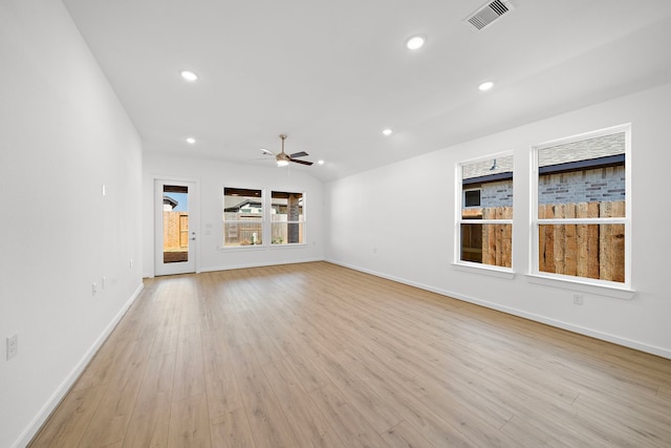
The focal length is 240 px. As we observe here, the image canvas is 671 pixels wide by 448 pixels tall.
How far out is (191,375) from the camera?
2.05m

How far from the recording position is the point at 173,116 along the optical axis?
3842mm

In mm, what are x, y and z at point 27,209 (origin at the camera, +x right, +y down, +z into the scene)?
(-1862, -89, 1436)

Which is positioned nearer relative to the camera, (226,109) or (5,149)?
(5,149)

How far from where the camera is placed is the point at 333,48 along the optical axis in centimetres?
228

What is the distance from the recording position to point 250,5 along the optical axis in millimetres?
1832

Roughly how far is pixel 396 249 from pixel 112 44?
524 centimetres

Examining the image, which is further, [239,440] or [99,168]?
[99,168]

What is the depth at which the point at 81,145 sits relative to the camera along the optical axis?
2131 mm

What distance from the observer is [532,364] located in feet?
7.30

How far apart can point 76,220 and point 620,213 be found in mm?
5540

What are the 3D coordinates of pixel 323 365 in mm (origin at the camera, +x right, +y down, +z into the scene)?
(-111, 1305, 2188)

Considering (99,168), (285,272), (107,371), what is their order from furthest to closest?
(285,272) > (99,168) > (107,371)

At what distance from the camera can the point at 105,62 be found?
8.21 ft

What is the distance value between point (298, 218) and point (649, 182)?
7217mm

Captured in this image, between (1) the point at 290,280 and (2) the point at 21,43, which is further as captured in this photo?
(1) the point at 290,280

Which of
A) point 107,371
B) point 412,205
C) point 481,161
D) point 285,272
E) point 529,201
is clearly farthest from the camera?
point 285,272

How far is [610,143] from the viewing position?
2.80 m

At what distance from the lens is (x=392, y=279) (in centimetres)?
549

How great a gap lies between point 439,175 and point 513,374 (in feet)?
10.8

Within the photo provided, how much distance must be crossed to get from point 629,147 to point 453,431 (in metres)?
3.45

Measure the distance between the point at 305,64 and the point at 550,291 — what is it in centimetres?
407

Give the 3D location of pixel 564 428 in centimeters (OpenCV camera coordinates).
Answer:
(147, 131, 152)
